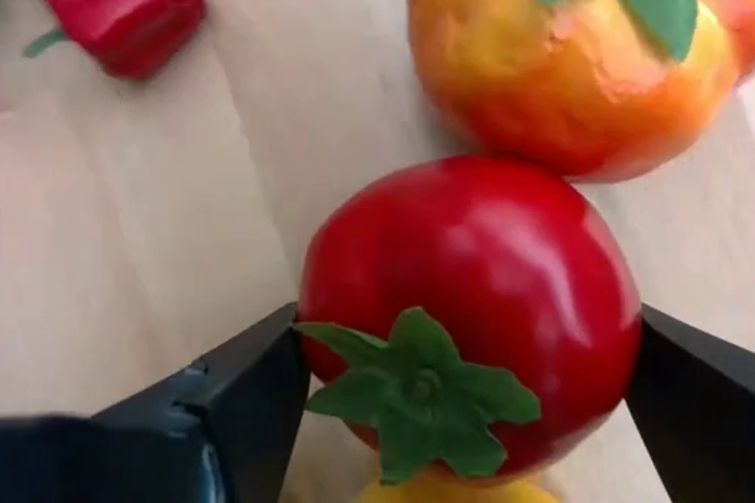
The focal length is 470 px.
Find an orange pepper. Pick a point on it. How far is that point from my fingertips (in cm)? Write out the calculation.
Where the fingertips would meet: at (465, 324), depth ≈ 10.9 cm
Orange pepper: at (567, 70), depth ≈ 7.7 cm
Forward = object depth − fingertip depth = 7.7 − 10.9 = -3.2 cm
Right of the fingertips ≈ 1.4 cm
Down from the fingertips ≈ -4.7 cm
Distance = √(forward² + right² + down²) = √((-3.2)² + 1.4² + (-4.7)²) = 5.9 cm
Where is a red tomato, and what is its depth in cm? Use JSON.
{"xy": [466, 292], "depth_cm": 7.3}
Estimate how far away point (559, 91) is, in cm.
7.9
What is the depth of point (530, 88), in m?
0.08
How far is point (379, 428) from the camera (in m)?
0.08
